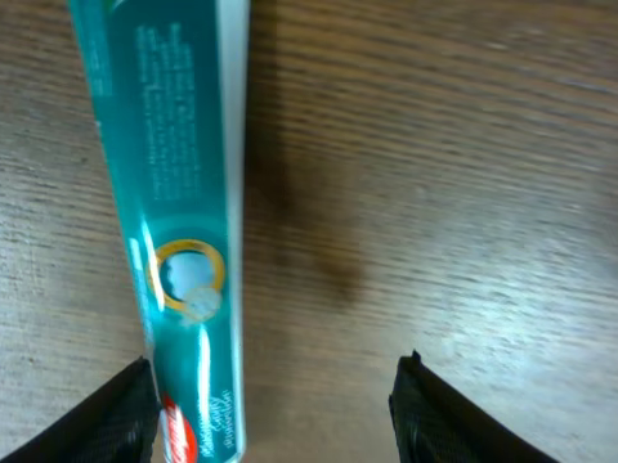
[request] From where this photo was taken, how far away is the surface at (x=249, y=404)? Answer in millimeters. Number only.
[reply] 122
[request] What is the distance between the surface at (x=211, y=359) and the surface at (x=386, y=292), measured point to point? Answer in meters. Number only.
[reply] 0.047
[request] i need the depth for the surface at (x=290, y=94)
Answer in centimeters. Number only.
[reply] 8.5
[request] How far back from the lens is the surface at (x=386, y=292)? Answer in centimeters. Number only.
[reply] 10.8
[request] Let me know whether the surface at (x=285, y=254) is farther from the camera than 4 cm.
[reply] Yep.
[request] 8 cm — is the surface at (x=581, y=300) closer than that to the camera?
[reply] Nope.
